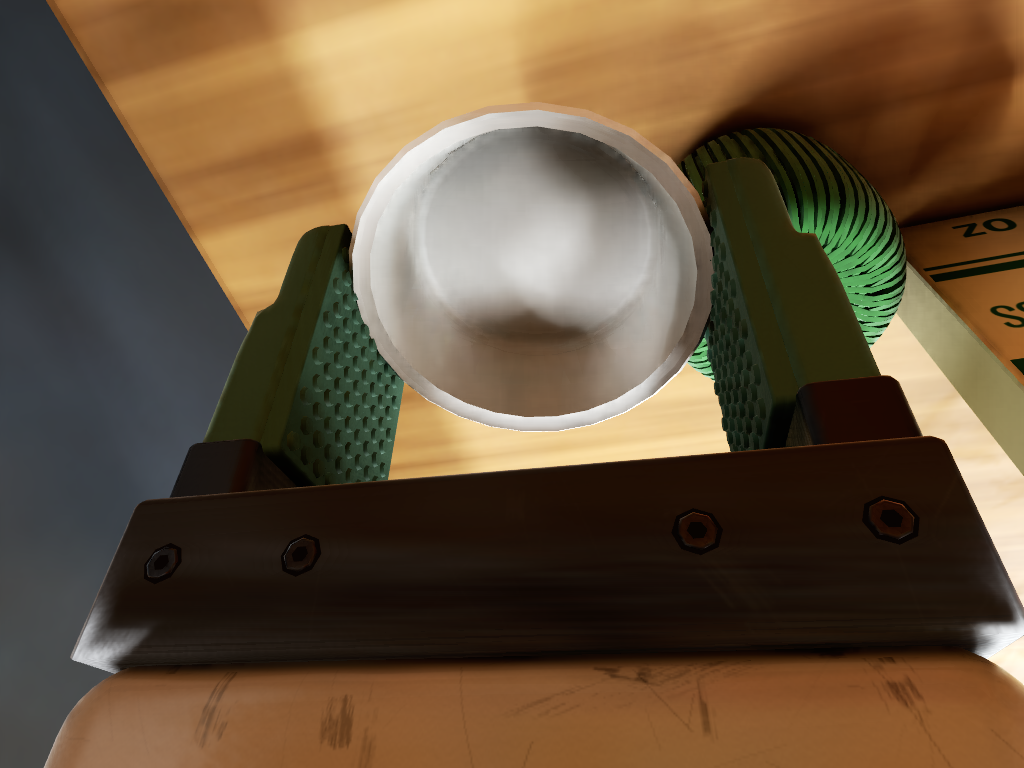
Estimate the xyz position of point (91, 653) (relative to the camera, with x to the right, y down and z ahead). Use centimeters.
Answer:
(-4.6, 3.0, 6.7)

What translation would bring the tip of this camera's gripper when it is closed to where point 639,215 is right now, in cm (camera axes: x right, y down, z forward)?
(2.2, -1.1, -0.1)

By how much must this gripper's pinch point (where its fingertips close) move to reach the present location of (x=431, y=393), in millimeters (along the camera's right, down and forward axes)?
(-22, 26, 6)

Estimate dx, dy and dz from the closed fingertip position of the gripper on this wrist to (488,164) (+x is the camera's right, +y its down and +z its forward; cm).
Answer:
(-0.9, -2.0, -0.5)

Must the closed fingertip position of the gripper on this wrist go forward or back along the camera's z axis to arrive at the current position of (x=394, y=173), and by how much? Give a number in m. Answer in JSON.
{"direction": "back", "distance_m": 0.024}

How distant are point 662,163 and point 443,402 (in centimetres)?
6.7

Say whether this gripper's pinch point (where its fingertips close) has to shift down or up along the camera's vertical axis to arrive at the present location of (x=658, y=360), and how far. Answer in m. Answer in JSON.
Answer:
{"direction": "down", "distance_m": 0.019}

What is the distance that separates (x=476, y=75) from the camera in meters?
0.215

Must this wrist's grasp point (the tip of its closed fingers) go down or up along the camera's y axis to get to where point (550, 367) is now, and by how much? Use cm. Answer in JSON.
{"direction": "down", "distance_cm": 2.0}

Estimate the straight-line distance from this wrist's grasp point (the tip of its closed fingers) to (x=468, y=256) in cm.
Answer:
1.7

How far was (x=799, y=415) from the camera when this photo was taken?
2.98 inches

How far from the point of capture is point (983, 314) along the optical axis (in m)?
0.186

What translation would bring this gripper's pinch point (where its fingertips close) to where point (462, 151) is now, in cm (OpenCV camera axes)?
(-1.5, -2.2, -0.7)

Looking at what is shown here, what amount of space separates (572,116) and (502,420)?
0.066 m

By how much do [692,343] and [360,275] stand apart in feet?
0.216

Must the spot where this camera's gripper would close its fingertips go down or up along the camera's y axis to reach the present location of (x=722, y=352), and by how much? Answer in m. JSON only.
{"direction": "down", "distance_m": 0.019}

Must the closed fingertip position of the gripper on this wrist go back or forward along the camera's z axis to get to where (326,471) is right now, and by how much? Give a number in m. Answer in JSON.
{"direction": "back", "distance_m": 0.027}

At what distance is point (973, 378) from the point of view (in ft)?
0.609

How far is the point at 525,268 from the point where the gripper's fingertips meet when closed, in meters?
0.009

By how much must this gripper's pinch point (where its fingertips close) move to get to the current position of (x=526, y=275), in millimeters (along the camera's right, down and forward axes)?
(-1, 0, 10)
